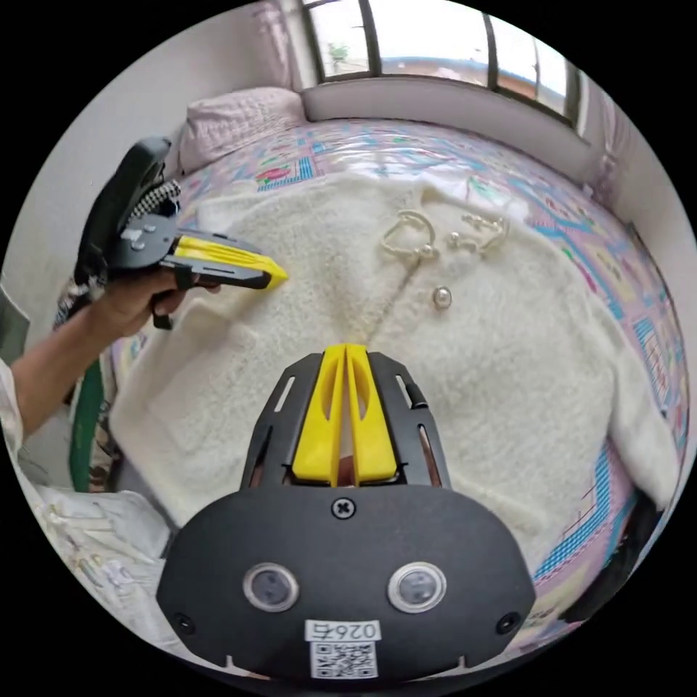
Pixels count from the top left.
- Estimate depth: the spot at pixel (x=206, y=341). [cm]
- approximately 19.0 cm
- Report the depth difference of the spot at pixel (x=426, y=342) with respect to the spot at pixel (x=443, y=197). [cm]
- approximately -11.3 cm
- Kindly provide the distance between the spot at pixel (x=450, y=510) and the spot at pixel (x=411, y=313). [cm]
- approximately 15.4 cm
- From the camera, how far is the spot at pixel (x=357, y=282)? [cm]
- approximately 19.2 cm
